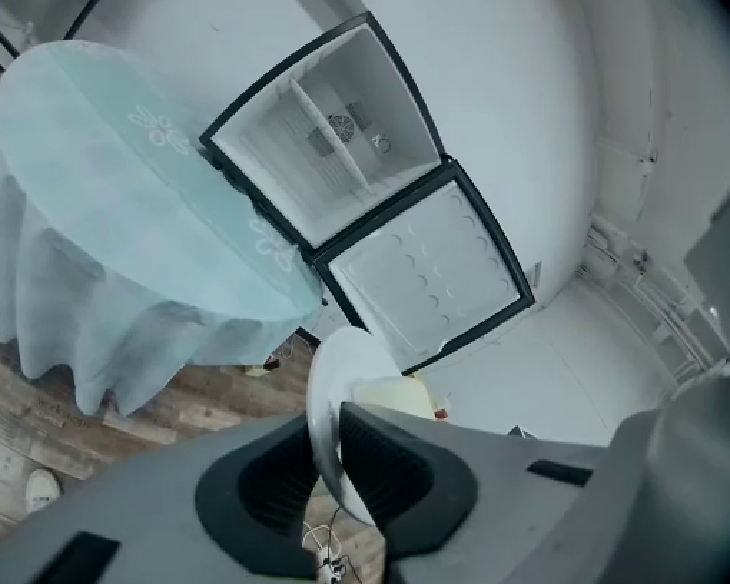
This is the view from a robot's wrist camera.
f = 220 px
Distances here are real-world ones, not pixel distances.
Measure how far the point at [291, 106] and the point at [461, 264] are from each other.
0.627 meters
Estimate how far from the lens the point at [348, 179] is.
0.663 meters
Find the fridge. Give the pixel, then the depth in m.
[348, 123], 0.548 meters
